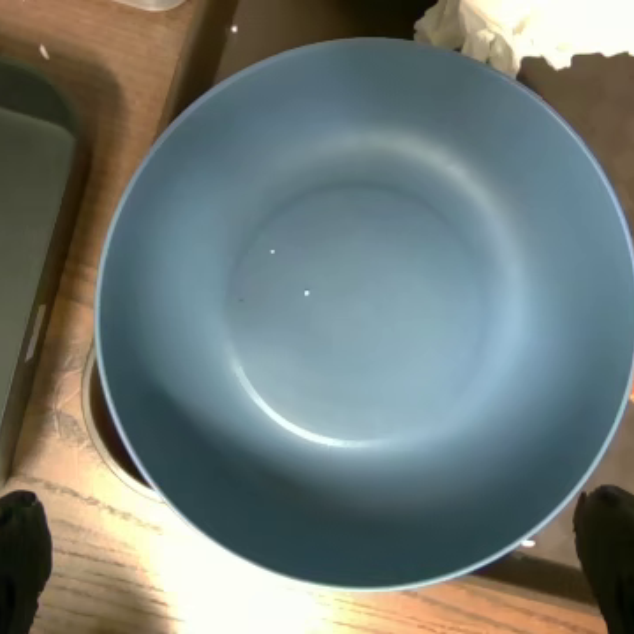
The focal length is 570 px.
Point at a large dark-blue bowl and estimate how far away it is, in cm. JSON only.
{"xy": [368, 298], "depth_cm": 25.3}
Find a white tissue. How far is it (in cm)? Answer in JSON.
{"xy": [502, 32], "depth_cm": 23.5}
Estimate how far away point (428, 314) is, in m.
0.26
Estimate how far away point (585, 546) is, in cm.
9.5
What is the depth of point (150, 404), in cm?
21.8
